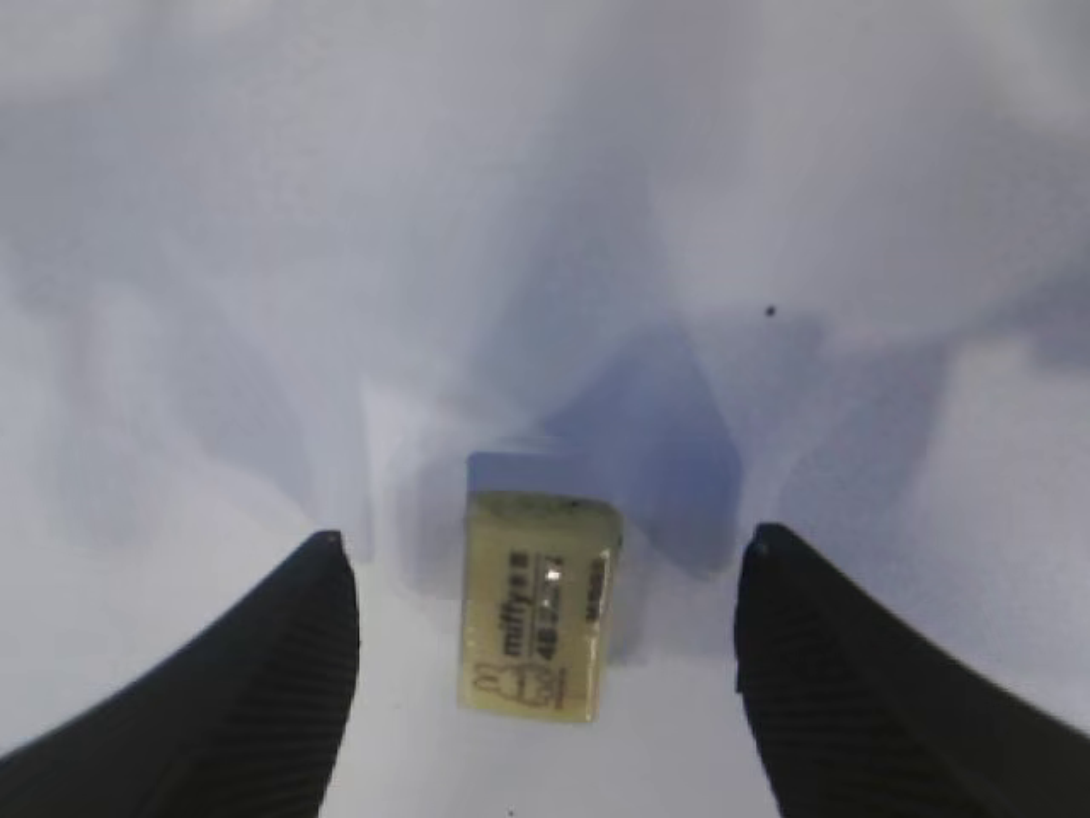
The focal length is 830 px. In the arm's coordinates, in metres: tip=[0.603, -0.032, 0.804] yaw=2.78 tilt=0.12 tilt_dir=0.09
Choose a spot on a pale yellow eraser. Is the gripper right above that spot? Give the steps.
Pale yellow eraser: at (537, 600)
Spot straight below the gripper: (540, 550)
Error right in the image ≈ 0.000 m
Error up in the image ≈ -0.004 m
Image right, in the arm's axes = (cos(yaw), sin(yaw)) = (cos(2.78), sin(2.78)) = (-0.935, 0.354)
Image up, in the arm's axes = (-sin(yaw), cos(yaw)) = (-0.354, -0.935)
Move = error right × image right + error up × image up = 0.000 × (-0.935, 0.354) + (-0.004) × (-0.354, -0.935) = (0.001, 0.004) m
New position = tip + move = (0.603, -0.032) + (0.001, 0.004) = (0.604, -0.028) m
Distance to move = √(0.001² + 0.004²) = 0.004 m
Lined up (within 0.02 m)? 0.004 < 0.02, so yes
